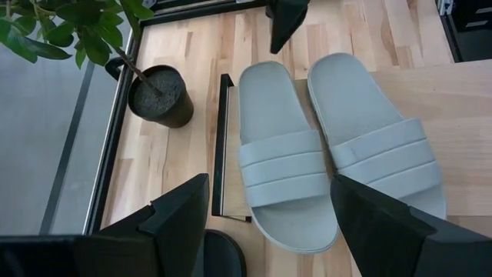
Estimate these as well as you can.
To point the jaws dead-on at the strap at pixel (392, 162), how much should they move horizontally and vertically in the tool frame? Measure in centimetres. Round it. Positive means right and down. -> 14, 5
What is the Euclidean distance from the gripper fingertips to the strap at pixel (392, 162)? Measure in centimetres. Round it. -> 20
